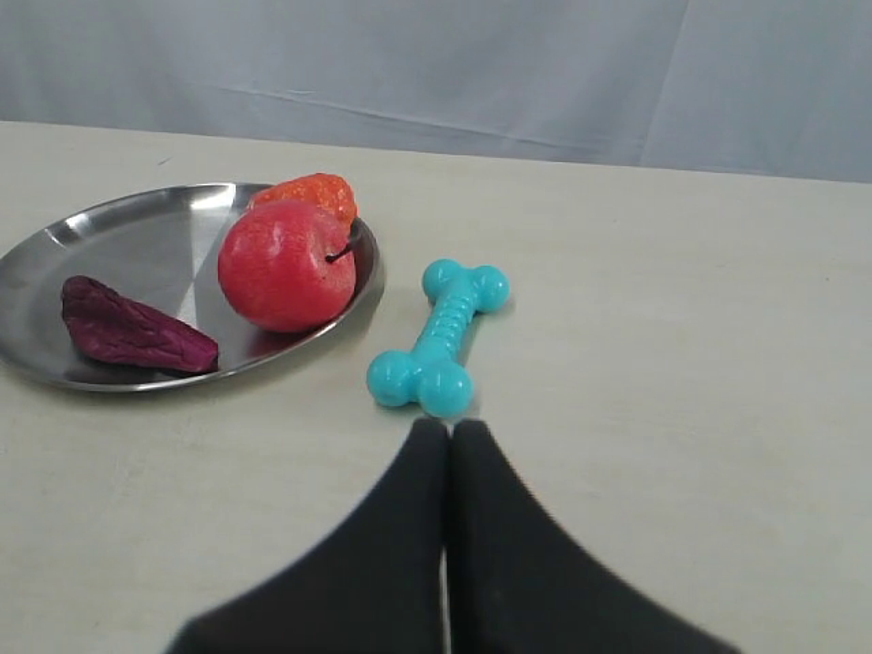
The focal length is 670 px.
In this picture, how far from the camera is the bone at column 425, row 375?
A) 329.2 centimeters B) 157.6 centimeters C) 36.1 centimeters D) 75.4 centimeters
C)
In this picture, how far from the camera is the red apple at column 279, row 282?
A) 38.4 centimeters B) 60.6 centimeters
A)
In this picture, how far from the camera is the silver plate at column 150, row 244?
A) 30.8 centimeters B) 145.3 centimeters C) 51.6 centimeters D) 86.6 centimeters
C)
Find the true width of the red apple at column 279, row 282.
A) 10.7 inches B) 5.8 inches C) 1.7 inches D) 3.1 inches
D)
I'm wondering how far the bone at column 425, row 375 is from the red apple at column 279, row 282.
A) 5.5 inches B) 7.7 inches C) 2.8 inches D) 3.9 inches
D)
